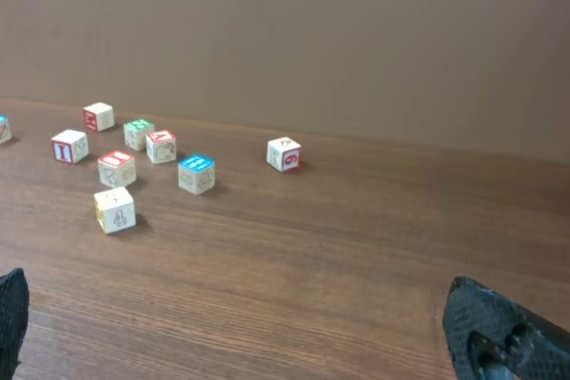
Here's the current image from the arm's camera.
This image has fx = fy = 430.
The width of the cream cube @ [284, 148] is 4.1 cm.
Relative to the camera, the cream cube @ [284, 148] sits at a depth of 51.8 cm.
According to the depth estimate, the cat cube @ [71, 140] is 52.6 cm from the camera.
